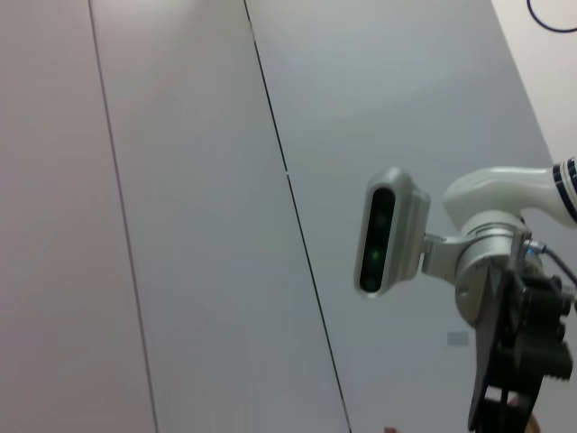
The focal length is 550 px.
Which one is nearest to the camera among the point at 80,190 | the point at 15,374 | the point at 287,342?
the point at 15,374

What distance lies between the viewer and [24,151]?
20.02 inches

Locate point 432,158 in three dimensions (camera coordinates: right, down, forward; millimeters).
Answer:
(229, -93, 843)

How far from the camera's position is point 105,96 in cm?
62.9

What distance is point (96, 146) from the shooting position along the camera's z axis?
0.590m

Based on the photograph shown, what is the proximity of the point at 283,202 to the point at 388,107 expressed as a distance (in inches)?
8.81

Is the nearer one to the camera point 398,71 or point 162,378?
point 162,378

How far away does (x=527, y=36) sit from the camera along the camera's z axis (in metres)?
1.801

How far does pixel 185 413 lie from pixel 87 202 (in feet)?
0.778

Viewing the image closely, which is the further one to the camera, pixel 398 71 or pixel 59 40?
pixel 398 71

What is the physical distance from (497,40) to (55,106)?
2.027 feet

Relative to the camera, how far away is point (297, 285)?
84.5 centimetres

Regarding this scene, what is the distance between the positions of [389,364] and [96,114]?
0.557 m

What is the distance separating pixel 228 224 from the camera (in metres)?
0.745

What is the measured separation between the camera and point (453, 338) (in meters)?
0.823

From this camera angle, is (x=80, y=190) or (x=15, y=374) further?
(x=80, y=190)

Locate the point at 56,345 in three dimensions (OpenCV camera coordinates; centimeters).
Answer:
(-19.1, 10.7, 46.7)

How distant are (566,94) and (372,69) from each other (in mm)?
1149

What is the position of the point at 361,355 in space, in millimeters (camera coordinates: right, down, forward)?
(125, 215, 865)

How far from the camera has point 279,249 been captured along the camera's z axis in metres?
0.835

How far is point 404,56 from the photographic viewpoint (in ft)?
2.843

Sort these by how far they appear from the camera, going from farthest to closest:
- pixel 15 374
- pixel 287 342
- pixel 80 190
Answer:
pixel 287 342 → pixel 80 190 → pixel 15 374

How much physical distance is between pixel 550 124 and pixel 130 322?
1627 millimetres
